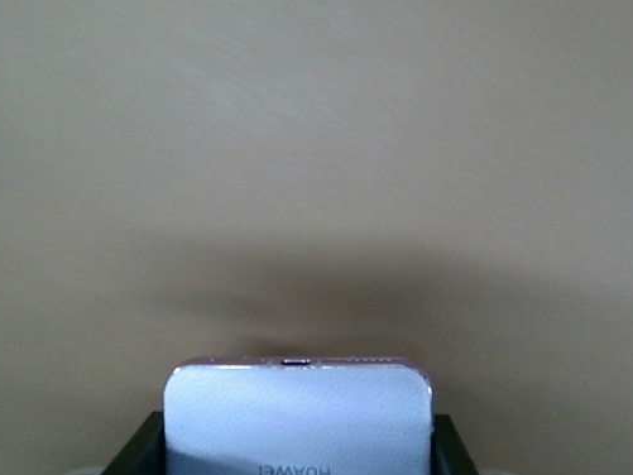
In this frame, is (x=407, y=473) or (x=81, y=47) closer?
(x=407, y=473)

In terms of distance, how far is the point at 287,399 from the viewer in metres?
0.129

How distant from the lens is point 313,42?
192mm

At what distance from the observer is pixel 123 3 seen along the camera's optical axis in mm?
193

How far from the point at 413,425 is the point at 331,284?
83 millimetres

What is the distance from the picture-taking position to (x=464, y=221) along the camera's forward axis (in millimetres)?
197

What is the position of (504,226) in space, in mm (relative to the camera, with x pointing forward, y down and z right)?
(197, -4, 77)

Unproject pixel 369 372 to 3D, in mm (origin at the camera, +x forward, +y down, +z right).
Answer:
(129, 36, 14)

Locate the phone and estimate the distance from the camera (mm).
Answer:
(300, 450), 128 mm

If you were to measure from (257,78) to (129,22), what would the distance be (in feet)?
0.178

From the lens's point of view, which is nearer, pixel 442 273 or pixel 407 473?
pixel 407 473

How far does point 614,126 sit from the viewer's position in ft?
0.625

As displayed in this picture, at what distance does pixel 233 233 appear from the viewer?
20.2 cm

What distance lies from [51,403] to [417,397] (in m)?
0.169

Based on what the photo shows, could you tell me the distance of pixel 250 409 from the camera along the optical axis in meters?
0.130

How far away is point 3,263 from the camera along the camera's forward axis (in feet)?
0.680

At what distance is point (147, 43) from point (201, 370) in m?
0.133
